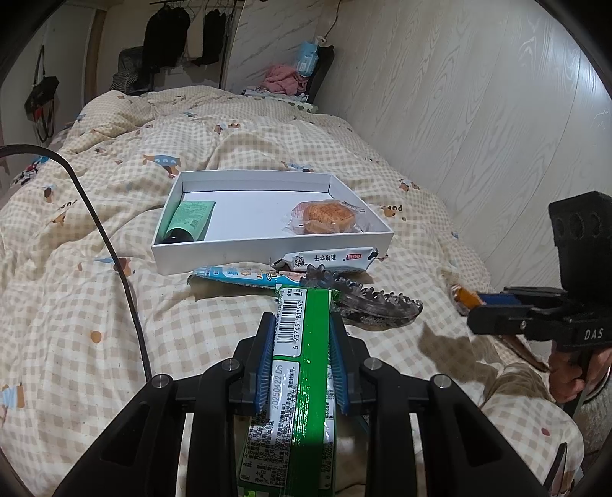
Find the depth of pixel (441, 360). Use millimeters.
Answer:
The camera is 165 millimeters from pixel (441, 360).
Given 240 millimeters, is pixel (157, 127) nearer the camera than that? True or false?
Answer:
false
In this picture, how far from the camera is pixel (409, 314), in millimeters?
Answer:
I'd say 187 millimeters.
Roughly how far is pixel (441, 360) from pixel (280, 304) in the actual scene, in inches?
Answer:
Around 6.1 inches, point to point.
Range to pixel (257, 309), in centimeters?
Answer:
It's roughly 16.3 centimeters from the lens.
